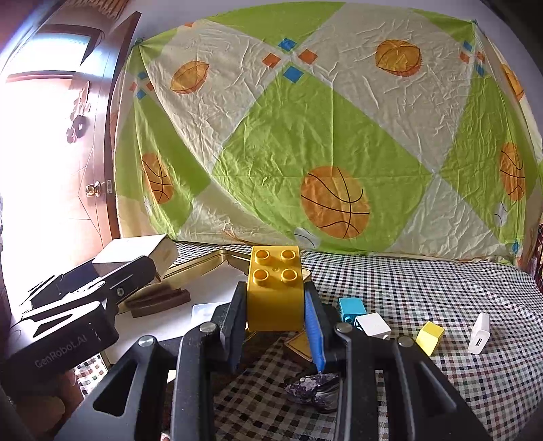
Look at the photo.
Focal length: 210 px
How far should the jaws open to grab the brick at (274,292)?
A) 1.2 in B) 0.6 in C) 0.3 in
A

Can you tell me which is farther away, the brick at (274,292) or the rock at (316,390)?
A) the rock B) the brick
A

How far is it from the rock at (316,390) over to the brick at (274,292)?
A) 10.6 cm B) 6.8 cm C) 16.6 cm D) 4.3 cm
A

